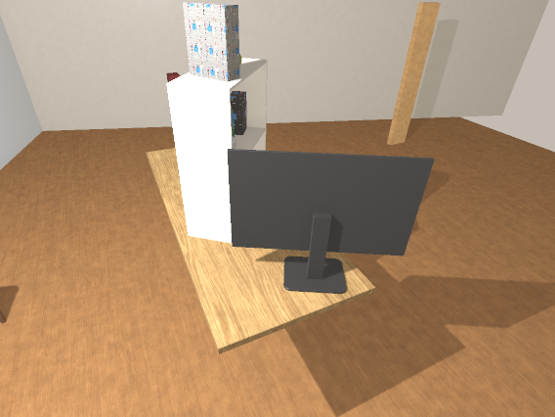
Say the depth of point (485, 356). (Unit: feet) ~6.3 ft
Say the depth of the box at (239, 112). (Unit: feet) ~4.7 ft
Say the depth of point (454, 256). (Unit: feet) ~8.5 ft
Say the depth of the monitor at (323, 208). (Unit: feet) ~3.5 ft
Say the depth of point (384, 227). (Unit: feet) ~3.6 ft
